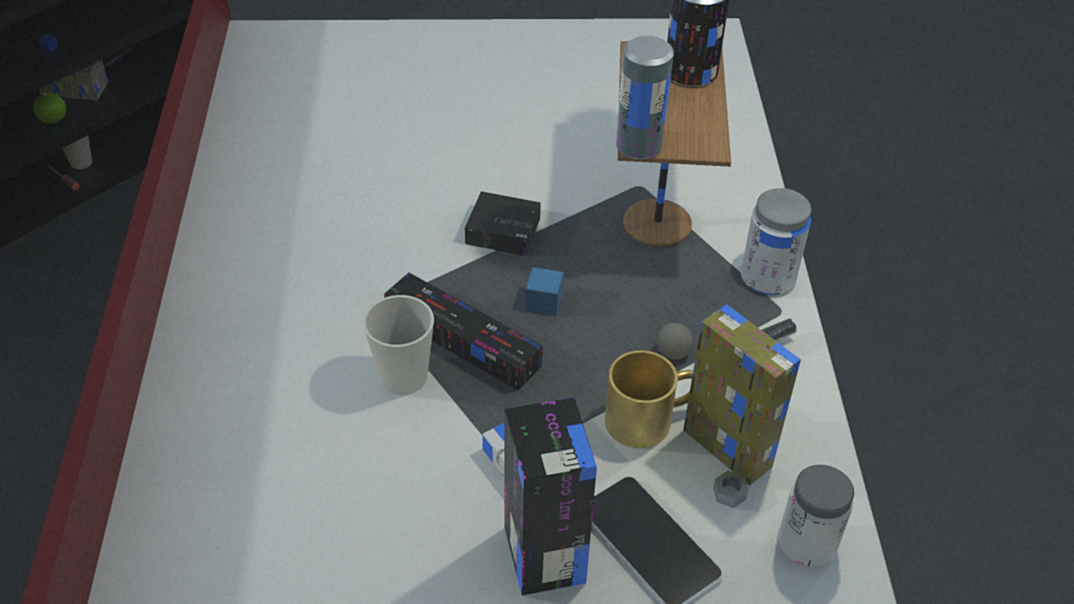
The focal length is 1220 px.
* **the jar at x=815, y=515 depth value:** 1.18 meters.
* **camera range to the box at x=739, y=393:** 1.25 meters.
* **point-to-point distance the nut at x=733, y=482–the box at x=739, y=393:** 0.12 meters.
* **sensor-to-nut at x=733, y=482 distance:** 1.31 meters.
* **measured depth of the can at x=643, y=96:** 1.31 meters.
